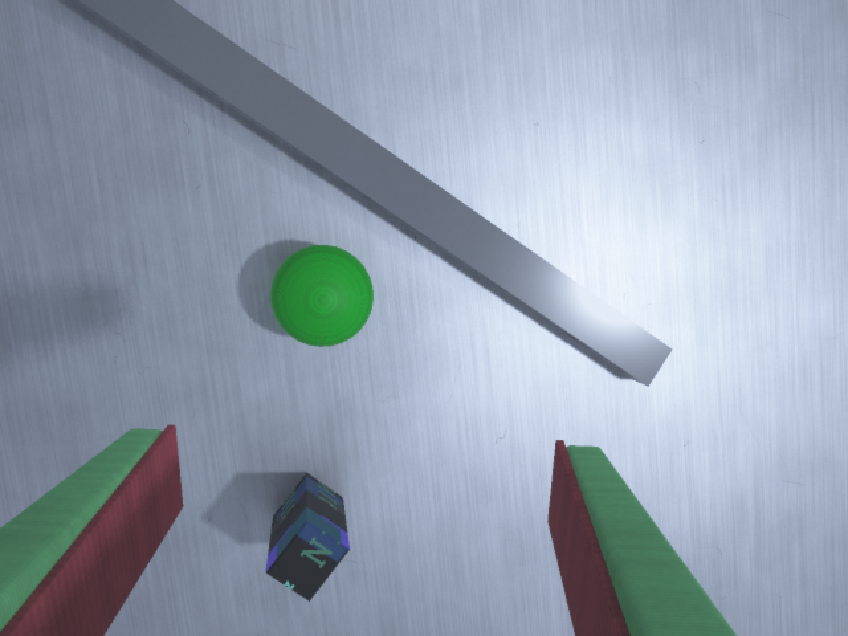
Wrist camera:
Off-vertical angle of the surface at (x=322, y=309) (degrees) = 80
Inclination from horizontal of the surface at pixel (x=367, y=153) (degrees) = 0
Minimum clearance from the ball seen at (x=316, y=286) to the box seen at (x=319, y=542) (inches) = 2
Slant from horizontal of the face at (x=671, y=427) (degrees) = 0
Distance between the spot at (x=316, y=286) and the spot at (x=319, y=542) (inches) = 4
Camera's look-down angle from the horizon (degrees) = 79
